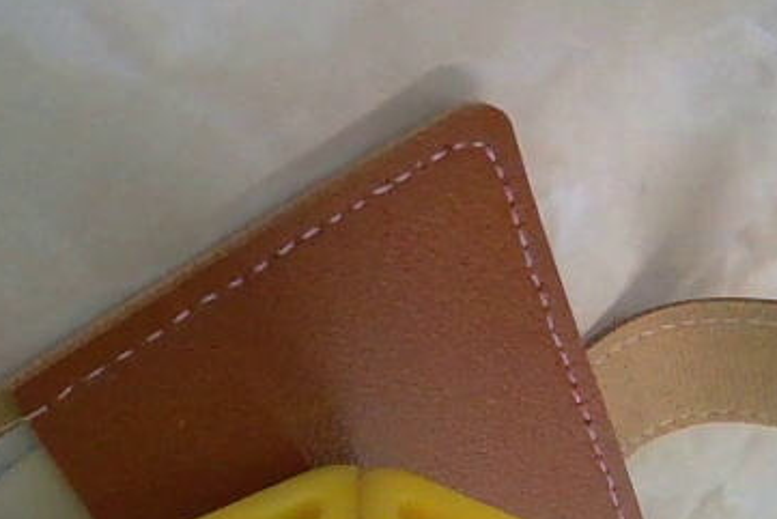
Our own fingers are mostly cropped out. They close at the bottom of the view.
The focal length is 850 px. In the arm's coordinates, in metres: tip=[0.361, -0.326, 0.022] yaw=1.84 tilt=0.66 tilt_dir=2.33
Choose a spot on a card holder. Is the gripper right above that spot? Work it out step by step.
Card holder: pixel (366, 326)
Going straight down, the gripper lands at: (335, 494)
Error right in the image ≈ 0.002 m
Error up in the image ≈ 0.021 m
Image right, in the arm's axes = (cos(yaw), sin(yaw)) = (cos(1.84), sin(1.84)) = (-0.266, 0.964)
Image up, in the arm's axes = (-sin(yaw), cos(yaw)) = (-0.964, -0.266)
Move = error right × image right + error up × image up = 0.002 × (-0.266, 0.964) + 0.021 × (-0.964, -0.266) = (-0.021, -0.004) m
New position = tip + move = (0.361, -0.326) + (-0.021, -0.004) = (0.340, -0.330) m
Length of the move = √((-0.021)² + (-0.004)²) = 0.021 m
Lined up (within 0.02 m)? 0.021 ≥ 0.02, so no
